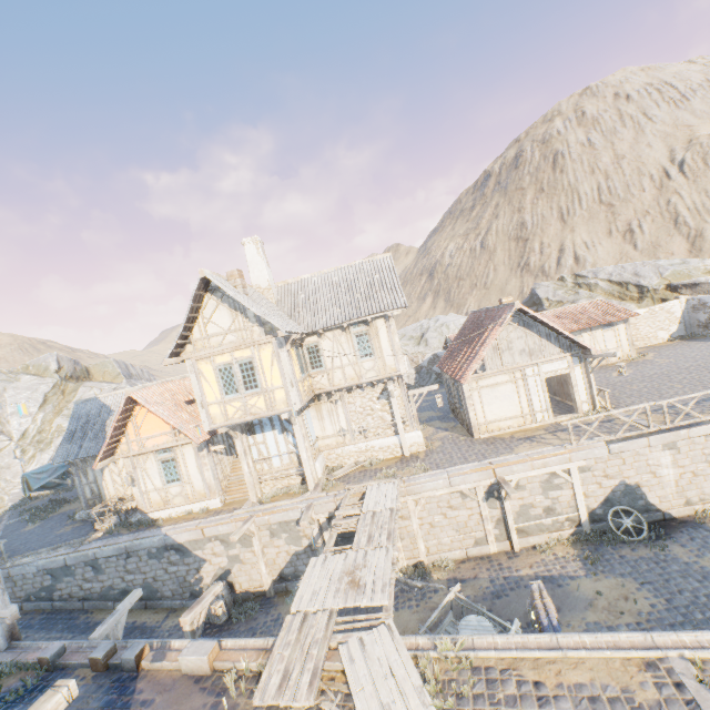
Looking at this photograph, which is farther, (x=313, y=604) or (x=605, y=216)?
(x=605, y=216)

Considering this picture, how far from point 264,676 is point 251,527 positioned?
7964mm

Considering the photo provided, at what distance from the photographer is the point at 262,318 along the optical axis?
553 inches

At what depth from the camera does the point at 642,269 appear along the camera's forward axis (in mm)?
32281

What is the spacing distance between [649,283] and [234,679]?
38.5m

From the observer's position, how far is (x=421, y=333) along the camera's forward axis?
39875 millimetres

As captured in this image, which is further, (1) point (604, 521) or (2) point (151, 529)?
(2) point (151, 529)

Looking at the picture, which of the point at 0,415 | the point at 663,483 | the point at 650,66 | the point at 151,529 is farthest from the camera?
the point at 650,66

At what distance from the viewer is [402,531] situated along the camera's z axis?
46.9ft

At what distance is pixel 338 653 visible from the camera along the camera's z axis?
7.16m

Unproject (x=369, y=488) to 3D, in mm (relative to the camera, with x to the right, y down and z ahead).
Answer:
(598, 5334, 14164)

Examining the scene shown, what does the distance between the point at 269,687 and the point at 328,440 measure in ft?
37.8

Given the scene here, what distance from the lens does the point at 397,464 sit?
16.6 m

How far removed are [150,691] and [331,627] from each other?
13.2 feet

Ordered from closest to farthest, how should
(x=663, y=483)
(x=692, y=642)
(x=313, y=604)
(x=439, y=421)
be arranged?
(x=692, y=642)
(x=313, y=604)
(x=663, y=483)
(x=439, y=421)

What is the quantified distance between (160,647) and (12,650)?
201 inches

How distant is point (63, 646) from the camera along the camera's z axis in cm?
913

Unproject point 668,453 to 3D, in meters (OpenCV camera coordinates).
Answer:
(11.80, 3.70, 13.37)

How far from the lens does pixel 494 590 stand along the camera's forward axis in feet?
39.8

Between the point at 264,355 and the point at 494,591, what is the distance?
11795 mm

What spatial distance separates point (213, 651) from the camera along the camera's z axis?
780cm

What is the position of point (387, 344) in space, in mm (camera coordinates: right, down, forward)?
(1559, -502, 16906)

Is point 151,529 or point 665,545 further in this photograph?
point 151,529
